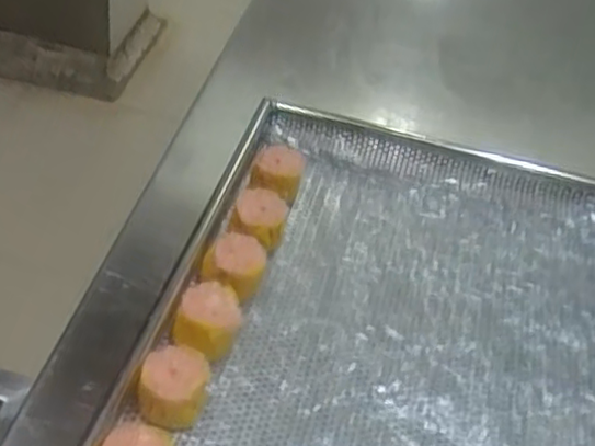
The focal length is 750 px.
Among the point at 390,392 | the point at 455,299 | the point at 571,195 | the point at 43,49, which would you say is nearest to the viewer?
the point at 390,392

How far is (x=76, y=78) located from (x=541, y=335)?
1.70 m

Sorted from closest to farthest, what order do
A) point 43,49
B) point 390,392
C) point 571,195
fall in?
point 390,392 → point 571,195 → point 43,49

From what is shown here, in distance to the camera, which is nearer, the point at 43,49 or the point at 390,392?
the point at 390,392

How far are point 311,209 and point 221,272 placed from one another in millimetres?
113

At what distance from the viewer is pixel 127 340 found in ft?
1.48

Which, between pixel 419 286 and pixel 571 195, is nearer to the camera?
pixel 419 286

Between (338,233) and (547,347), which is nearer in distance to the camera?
(547,347)

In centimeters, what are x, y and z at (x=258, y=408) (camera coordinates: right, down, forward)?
(-2.2, 10.4, 42.4)

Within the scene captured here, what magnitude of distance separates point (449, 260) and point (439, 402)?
0.12 metres

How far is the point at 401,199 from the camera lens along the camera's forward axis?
56.5 centimetres

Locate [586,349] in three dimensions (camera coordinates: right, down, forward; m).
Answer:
(0.182, 0.079, 0.484)

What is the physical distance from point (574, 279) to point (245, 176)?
23.8 centimetres

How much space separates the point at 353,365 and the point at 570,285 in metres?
0.17

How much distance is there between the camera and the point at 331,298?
49.5 cm

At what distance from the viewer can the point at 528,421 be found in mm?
444

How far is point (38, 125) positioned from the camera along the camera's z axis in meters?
1.97

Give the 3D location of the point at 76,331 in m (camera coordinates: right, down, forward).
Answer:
(-0.134, 0.066, 0.448)

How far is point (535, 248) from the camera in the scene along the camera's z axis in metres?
0.55

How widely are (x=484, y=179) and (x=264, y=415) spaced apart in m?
0.27

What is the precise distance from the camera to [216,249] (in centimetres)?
46.9

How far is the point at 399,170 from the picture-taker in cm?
60.2

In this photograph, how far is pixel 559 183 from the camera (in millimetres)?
589
